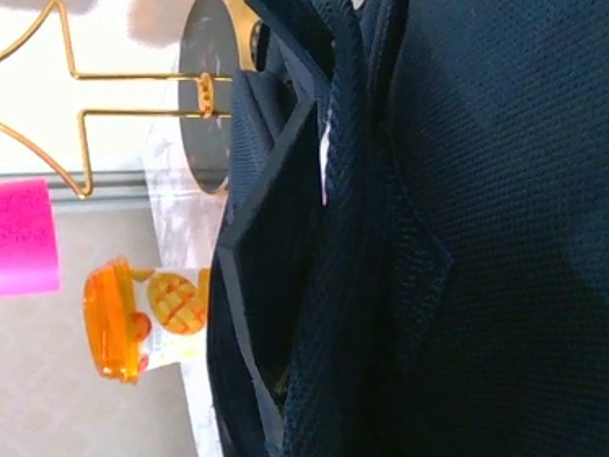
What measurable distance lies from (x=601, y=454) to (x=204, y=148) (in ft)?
1.485

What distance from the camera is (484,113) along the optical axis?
0.103 metres

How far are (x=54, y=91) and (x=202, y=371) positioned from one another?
12.39 inches

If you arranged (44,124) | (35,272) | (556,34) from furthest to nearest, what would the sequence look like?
(44,124) > (35,272) > (556,34)

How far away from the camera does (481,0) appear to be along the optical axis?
0.343 ft

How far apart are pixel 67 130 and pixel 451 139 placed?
66.5cm

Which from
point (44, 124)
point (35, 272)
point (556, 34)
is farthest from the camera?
point (44, 124)

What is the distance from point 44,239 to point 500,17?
0.398 meters

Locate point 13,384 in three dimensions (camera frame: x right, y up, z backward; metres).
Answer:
(-0.321, -0.172, -0.686)

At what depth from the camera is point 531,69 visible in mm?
96

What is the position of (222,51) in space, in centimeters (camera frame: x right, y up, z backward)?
(-5.9, 12.6, -46.3)

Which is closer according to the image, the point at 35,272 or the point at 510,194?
the point at 510,194

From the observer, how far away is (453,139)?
10.9cm

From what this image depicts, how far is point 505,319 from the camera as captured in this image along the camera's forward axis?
0.328 ft

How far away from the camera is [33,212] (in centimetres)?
43.6

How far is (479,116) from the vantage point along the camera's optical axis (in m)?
0.104

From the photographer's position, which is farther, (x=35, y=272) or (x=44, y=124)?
(x=44, y=124)

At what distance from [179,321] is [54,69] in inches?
11.27

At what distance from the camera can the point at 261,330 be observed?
87mm

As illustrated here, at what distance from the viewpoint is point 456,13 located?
11.0 centimetres

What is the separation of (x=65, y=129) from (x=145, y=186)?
155 mm

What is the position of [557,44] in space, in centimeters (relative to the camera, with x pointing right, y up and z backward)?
(3.5, 2.6, -9.2)
